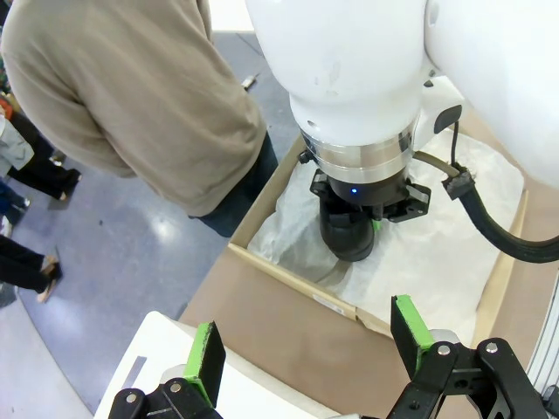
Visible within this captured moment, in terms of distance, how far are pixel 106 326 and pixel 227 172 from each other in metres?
1.645

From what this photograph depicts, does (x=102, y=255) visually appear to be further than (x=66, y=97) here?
Yes

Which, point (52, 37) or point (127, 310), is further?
point (127, 310)

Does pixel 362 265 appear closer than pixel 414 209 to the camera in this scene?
No

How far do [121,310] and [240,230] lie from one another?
164.8 cm

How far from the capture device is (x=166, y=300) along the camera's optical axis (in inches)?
66.29

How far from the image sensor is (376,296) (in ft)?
1.293

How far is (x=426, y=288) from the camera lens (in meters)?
0.416

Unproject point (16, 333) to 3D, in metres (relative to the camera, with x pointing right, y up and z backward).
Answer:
(-2.272, -1.021, -1.908)

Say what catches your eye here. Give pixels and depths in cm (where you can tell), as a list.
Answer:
- tan sweater (131,96): 43.7 cm
- shoe (348,243): 37.6 cm
- box (288,284)

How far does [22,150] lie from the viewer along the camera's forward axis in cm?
182.6

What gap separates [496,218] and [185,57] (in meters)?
0.586

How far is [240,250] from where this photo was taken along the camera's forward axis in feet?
1.533

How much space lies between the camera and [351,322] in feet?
1.617

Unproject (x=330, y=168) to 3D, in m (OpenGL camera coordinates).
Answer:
(0.036, 0.034, -0.225)

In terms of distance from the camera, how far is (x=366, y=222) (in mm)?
364

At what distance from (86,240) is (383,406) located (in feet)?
7.590

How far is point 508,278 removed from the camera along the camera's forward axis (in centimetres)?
41.0
